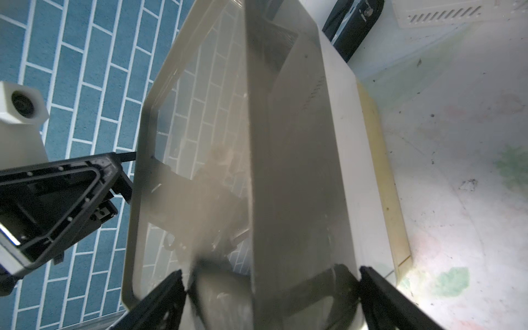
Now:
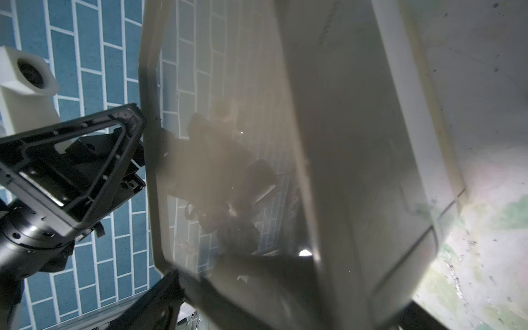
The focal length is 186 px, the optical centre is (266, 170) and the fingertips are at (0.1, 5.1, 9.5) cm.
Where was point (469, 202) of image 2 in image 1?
[413, 266]
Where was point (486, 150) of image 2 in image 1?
[426, 224]
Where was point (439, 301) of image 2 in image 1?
out of view
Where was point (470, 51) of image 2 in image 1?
[416, 143]
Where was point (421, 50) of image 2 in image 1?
[382, 134]
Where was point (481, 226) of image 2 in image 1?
[422, 289]
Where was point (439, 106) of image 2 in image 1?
[393, 181]
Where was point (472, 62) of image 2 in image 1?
[417, 152]
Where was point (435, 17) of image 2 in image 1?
[393, 112]
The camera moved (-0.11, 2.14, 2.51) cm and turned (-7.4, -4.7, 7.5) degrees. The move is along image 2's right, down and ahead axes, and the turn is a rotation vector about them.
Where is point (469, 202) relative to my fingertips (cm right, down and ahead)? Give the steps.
In image 1: (413, 266)
Lens distortion: small
Without the rotation = (413, 266) rotated by (7.4, 4.7, -7.5) degrees = (441, 222)
Shift in x = 441 - 469 = -28 px
Pixels from centre = 441 - 266 = 175 px
Depth = (focal length × move right - pixels from centre × move ahead) / shift = (186 × (-0.11) - 175 × 2.51) / (-28) = (-20.46 - 439.25) / (-28) = -459.71 / (-28) = 16.4 cm
Right of the camera ≈ 18.0 cm
Down from the camera ≈ 2.6 cm
Offset = (right, down, depth) - fingertips = (18.0, 2.6, 16.4) - (0.1, 5.1, 9.5) = (17.9, -2.5, 6.9) cm
If I closed now, would that point be between the fingertips? no
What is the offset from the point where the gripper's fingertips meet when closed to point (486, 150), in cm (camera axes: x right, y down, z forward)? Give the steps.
In image 1: (426, 224)
Lens distortion: small
Without the rotation = (426, 224) rotated by (7.4, 4.7, -7.5) degrees = (455, 179)
Shift in x = 455 - 486 = -31 px
Pixels from centre = 455 - 266 = 189 px
Depth = (focal length × move right - pixels from centre × move ahead) / shift = (186 × (-0.11) - 189 × 2.51) / (-31) = (-20.46 - 474.39) / (-31) = -494.85 / (-31) = 16.0 cm
Right of the camera = (x - centre x) × depth / focal length = (486 - 266) × 16.0 / 186 = 18.9 cm
Down from the camera = (y - centre y) × depth / focal length = (150 - 170) × 16.0 / 186 = -1.7 cm
Offset = (right, down, depth) - fingertips = (18.9, -1.7, 16.0) - (0.1, 5.1, 9.5) = (18.8, -6.8, 6.5) cm
If I closed now, would that point be between the fingertips? no
